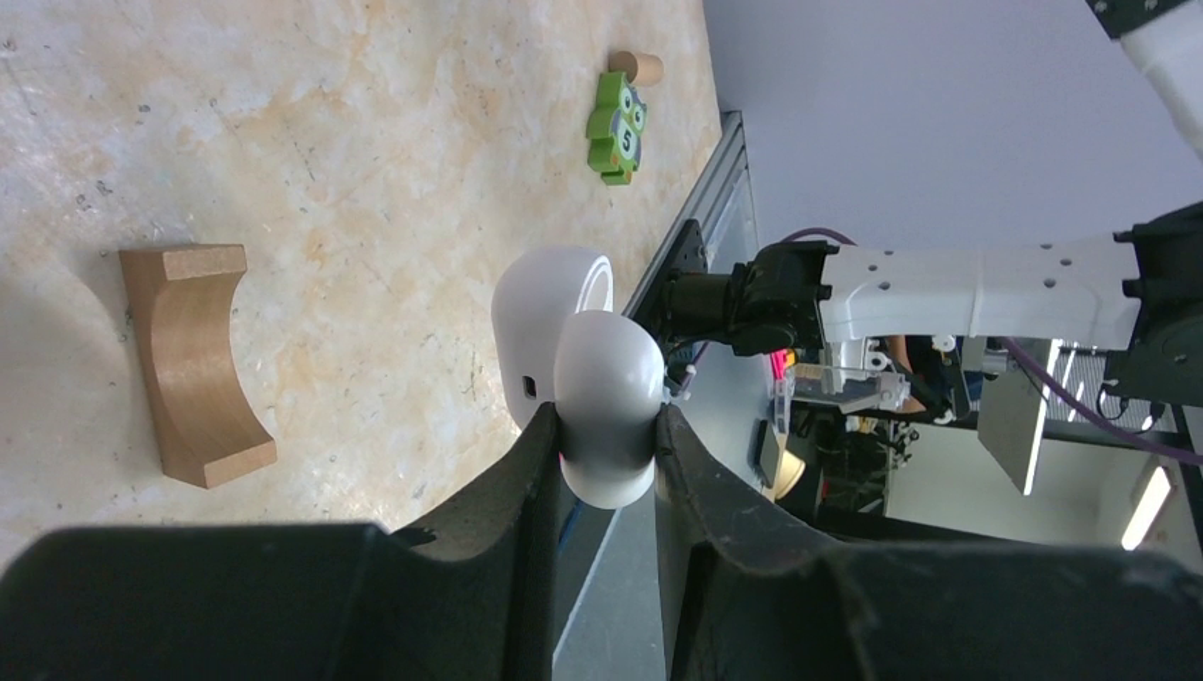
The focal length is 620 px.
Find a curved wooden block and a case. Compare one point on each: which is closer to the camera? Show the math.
Curved wooden block: at (192, 362), depth ~ 20.0 cm
Case: at (610, 390), depth ~ 12.3 cm
Depths: 12.3 < 20.0
Closer to the camera: case
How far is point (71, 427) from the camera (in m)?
0.179
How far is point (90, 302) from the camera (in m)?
0.180
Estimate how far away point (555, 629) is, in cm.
43.5
